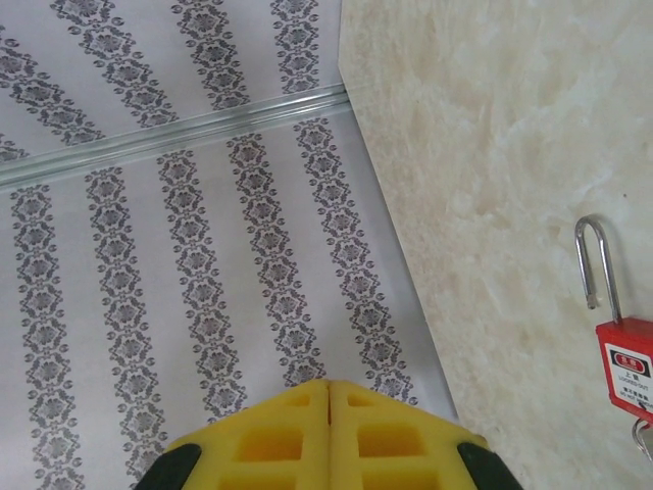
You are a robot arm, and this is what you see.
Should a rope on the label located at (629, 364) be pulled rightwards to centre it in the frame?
no
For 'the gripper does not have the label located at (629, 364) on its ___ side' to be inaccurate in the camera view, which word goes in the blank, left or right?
right
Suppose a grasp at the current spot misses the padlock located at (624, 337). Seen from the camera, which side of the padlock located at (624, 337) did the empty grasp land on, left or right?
left
